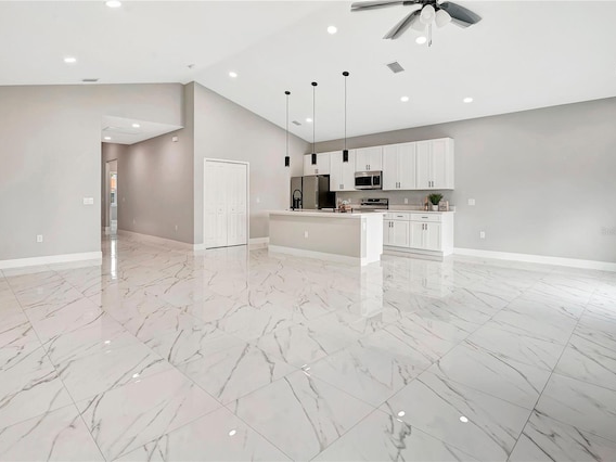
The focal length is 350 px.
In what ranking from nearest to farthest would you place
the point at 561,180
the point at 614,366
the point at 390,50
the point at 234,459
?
the point at 234,459 → the point at 614,366 → the point at 390,50 → the point at 561,180

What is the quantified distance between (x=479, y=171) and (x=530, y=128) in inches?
42.4

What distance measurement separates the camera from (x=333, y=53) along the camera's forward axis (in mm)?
5503

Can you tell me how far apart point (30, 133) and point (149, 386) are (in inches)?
221

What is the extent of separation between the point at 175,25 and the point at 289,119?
4205 millimetres

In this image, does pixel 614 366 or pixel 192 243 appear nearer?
pixel 614 366

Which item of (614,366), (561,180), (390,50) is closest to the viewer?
(614,366)

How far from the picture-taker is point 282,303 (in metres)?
3.72

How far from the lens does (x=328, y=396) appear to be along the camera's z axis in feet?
6.46

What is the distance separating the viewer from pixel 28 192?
18.2 ft

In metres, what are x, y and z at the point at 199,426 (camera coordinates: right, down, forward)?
(-0.52, 0.94, 1.66)

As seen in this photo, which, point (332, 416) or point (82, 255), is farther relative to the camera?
point (82, 255)

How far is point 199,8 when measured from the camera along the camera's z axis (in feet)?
13.9

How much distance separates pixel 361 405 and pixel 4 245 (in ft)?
20.4

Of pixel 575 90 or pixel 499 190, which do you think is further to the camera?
pixel 499 190

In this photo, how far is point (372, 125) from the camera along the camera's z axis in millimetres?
8010

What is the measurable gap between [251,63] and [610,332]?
6153mm

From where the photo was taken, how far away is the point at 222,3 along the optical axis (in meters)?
4.24

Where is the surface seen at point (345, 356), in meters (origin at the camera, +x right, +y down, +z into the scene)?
(0.26, 0.88, 2.48)

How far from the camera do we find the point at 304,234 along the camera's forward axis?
22.8 ft

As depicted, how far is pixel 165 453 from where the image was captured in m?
1.48

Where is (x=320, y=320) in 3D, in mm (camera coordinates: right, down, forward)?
(109, 813, 3199)

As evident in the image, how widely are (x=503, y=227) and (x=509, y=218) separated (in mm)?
185
